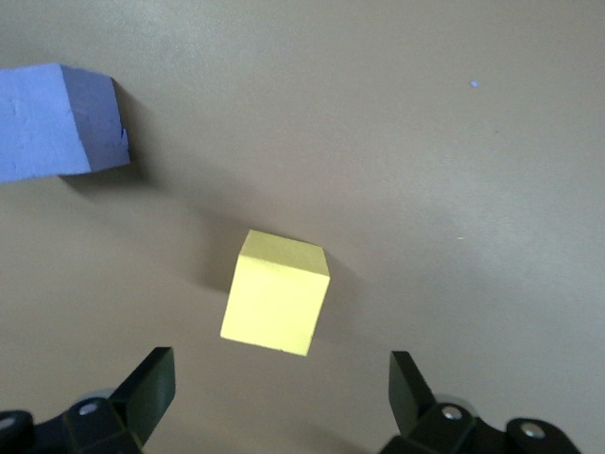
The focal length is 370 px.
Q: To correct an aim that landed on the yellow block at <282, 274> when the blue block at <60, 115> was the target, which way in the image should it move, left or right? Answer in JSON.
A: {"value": "left"}
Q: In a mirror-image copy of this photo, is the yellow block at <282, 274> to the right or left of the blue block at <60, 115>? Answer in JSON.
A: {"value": "left"}
